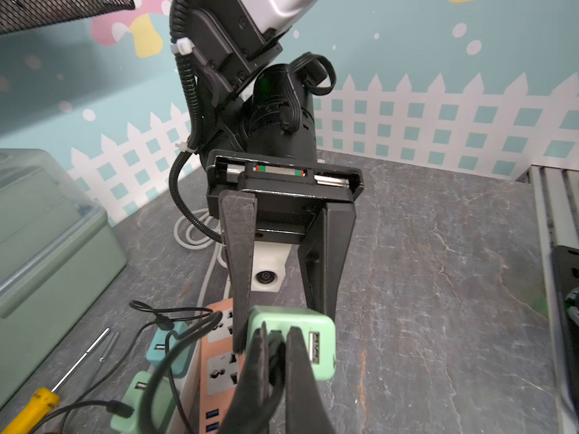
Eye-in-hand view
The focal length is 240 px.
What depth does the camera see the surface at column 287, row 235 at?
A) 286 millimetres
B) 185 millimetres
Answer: B) 185 millimetres
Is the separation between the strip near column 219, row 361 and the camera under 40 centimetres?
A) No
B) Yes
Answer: B) Yes
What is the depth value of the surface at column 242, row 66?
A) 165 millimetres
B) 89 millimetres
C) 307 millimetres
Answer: A) 165 millimetres
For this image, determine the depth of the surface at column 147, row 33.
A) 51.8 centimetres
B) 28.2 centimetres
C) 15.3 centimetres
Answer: A) 51.8 centimetres
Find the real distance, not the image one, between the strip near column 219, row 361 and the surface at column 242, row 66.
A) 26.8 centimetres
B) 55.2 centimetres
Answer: A) 26.8 centimetres
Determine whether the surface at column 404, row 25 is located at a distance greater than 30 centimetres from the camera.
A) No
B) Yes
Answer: B) Yes
